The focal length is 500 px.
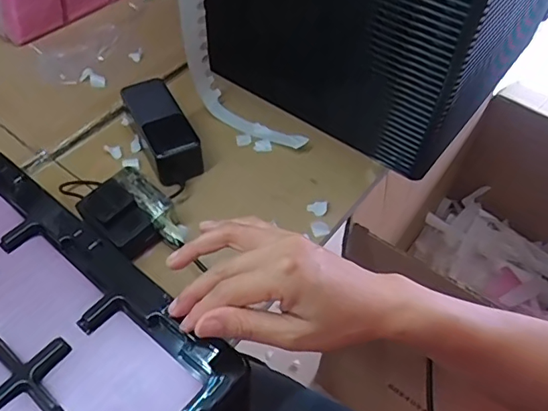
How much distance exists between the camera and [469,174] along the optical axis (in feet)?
3.978

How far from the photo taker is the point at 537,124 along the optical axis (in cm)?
104.7

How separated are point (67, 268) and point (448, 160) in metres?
0.999

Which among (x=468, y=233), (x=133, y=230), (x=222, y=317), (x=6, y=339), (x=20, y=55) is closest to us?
(x=222, y=317)

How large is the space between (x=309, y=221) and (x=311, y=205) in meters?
0.019

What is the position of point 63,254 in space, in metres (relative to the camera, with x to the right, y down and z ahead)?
(-0.173, 0.040, 0.411)

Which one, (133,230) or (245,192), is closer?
(133,230)

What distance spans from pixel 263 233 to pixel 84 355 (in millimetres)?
156

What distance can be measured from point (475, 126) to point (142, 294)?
92.9cm

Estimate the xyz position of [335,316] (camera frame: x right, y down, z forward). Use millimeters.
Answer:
(40, 72, 323)

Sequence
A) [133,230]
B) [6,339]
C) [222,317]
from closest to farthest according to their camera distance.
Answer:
[222,317]
[6,339]
[133,230]

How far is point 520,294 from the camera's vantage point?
1.033 metres

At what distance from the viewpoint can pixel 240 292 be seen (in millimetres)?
326

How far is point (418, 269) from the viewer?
0.599 meters

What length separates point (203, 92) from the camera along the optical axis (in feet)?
2.066

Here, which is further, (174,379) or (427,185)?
(427,185)

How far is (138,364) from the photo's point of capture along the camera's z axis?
359mm

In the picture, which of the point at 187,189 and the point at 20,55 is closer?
the point at 187,189

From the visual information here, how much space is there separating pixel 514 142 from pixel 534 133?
1.76 inches

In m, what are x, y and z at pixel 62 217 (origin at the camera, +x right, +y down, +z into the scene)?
(-0.177, 0.010, 0.420)

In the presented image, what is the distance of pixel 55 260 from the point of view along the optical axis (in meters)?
0.409

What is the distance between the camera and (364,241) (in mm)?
630

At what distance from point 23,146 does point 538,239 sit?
44.01 inches
